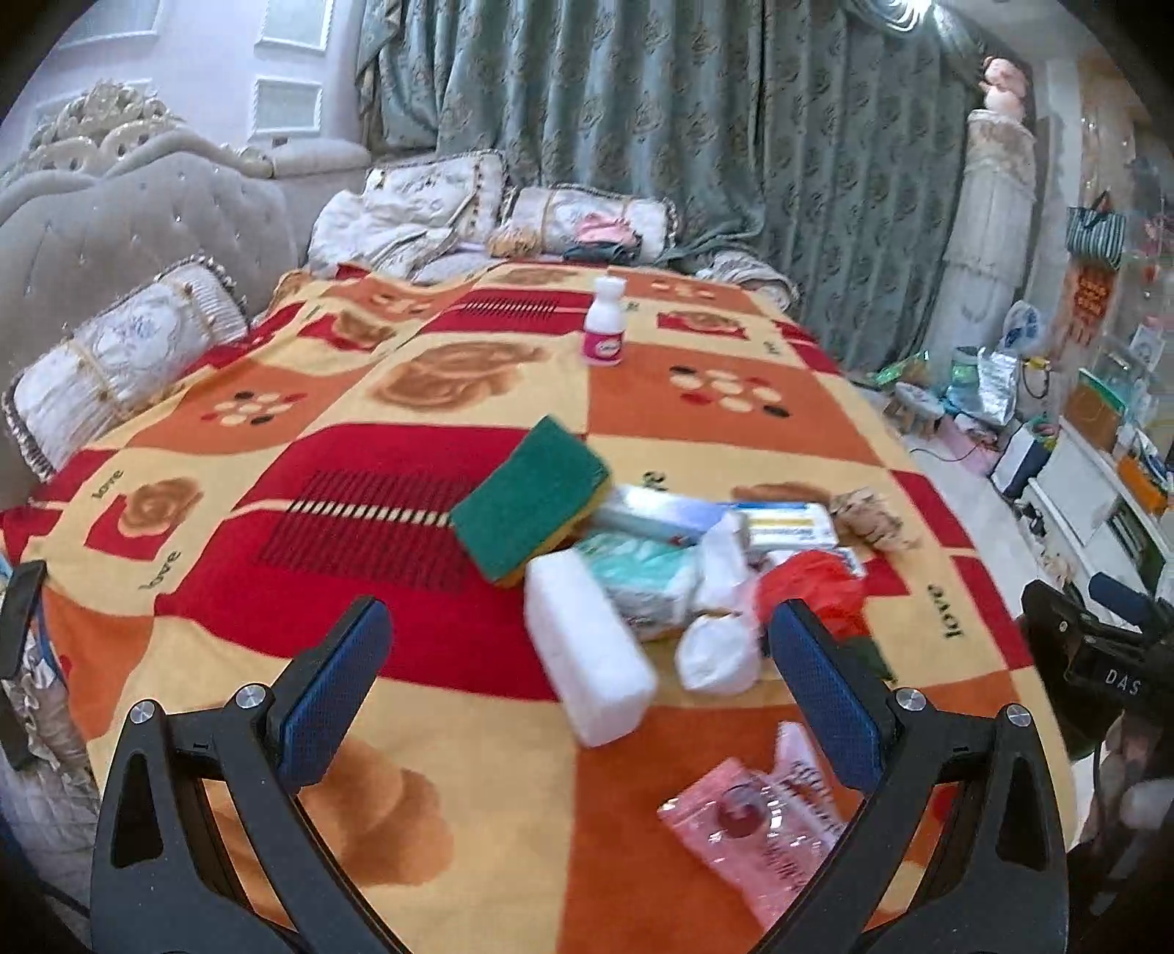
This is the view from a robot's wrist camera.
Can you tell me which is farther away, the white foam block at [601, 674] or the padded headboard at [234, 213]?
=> Probably the padded headboard.
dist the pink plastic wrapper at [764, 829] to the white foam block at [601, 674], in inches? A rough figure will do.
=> The distance is about 4 inches.
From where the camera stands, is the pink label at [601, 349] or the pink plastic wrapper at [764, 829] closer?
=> The pink plastic wrapper, by the look of it.
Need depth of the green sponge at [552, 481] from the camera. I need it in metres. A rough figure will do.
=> 0.27 metres.
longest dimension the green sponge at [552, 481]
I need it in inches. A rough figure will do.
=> I'd put the green sponge at [552, 481] at 4 inches.
